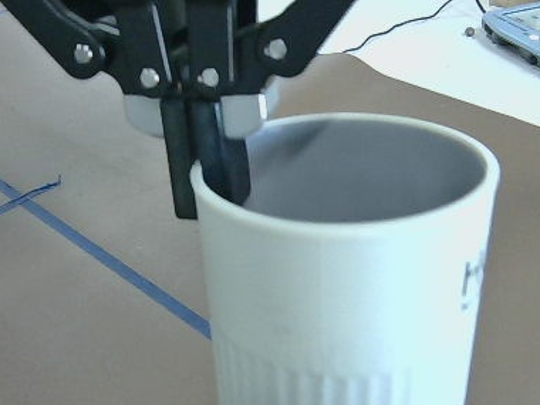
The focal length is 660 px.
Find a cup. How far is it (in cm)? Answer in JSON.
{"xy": [343, 270], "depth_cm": 15.0}
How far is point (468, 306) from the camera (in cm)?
17.0
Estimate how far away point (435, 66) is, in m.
0.995
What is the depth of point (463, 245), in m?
0.162
